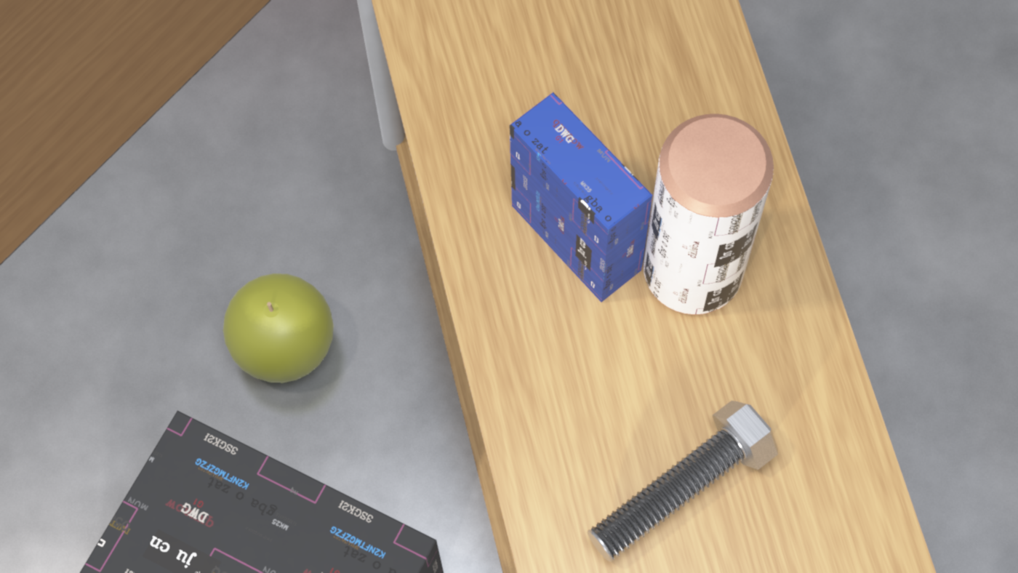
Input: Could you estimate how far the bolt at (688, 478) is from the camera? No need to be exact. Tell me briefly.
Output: Around 34 inches.
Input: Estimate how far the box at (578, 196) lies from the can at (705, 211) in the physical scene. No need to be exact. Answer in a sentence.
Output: The distance is about 3 inches.
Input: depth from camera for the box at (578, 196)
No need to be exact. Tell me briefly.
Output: 33 inches, roughly.
